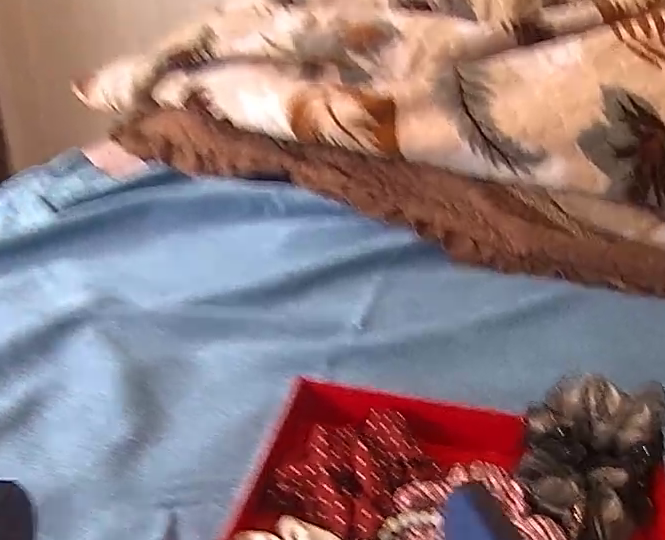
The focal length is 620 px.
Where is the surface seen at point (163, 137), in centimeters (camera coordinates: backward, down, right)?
(-74.0, -16.9, -20.8)

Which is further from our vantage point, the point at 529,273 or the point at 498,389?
the point at 529,273

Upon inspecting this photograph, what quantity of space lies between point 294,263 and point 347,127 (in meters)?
0.141

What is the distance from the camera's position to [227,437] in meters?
0.374

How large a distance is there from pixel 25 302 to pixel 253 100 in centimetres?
31.6

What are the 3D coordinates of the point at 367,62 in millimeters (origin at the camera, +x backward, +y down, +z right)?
(-620, -217, 41)

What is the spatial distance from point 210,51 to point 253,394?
1.504 ft

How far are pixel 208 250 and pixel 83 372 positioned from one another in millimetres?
198

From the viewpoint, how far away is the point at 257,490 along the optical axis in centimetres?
30.1

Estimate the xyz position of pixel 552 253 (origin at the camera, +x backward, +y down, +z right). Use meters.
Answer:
(-0.568, -0.018, 0.213)

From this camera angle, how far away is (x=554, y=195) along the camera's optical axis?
0.557 meters

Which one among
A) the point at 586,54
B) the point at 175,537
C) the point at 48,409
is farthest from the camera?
the point at 586,54

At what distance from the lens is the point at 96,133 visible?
110.2 cm

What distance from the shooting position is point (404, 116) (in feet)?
1.852

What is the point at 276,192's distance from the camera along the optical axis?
24.67 inches

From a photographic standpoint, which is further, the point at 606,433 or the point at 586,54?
the point at 586,54

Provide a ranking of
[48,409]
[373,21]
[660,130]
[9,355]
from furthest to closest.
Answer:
1. [373,21]
2. [660,130]
3. [9,355]
4. [48,409]

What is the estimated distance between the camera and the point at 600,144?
504mm

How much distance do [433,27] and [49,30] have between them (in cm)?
79.5

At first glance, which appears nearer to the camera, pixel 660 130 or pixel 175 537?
pixel 175 537

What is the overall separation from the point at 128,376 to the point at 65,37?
2.880ft

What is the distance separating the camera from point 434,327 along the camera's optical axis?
48.0 cm

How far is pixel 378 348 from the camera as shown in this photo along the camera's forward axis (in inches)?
18.03
